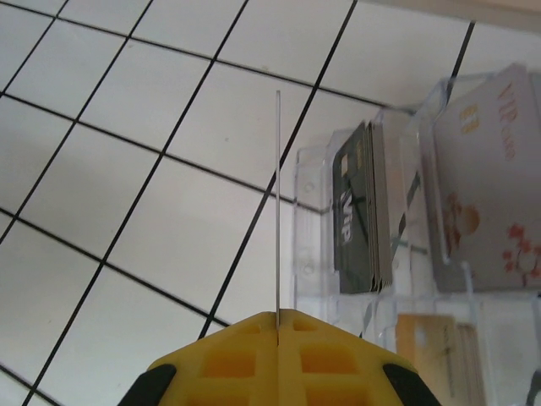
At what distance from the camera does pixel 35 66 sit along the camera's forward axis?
341 mm

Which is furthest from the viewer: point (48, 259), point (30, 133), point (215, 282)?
point (30, 133)

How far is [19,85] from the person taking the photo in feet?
1.101

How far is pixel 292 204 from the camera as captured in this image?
0.829 ft

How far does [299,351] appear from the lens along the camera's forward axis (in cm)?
6.9

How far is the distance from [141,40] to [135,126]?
98 mm

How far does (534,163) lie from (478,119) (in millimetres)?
33

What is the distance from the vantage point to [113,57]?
1.073ft

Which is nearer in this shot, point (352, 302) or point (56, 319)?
point (352, 302)

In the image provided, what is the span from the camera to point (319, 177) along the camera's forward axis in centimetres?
25.5

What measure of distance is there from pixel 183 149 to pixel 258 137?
64 mm

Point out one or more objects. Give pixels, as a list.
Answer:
- card [277, 203]

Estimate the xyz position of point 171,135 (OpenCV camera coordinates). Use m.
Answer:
(-0.086, -0.061, 0.289)

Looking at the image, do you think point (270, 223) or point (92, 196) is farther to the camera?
point (92, 196)

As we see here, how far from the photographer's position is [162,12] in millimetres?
334

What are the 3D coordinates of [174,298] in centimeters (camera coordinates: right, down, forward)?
(-7.1, 6.7, 24.6)

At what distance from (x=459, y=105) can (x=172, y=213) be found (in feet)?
0.680

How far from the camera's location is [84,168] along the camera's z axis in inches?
11.53
